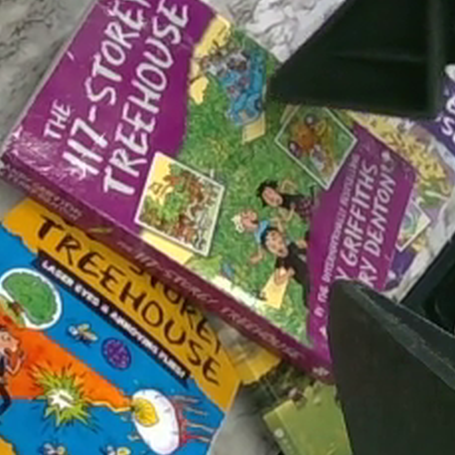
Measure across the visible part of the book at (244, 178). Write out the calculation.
Actual size ≈ 20.1 cm
Endpoints: (59, 57), (393, 276)
Size in the image = √((393 − 59)² + (276 − 57)²) = 399 px
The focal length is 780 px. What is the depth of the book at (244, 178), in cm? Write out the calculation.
Depth = focal length × actual size ÷ size in the image = 780 × 20.1 ÷ 399 = 39.3 cm
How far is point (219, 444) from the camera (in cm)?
38.9
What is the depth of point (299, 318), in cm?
36.3
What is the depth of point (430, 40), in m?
0.30
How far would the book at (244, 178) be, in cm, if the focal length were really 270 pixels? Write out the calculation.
Depth = focal length × actual size ÷ size in the image = 270 × 20.1 ÷ 399 = 13.6 cm
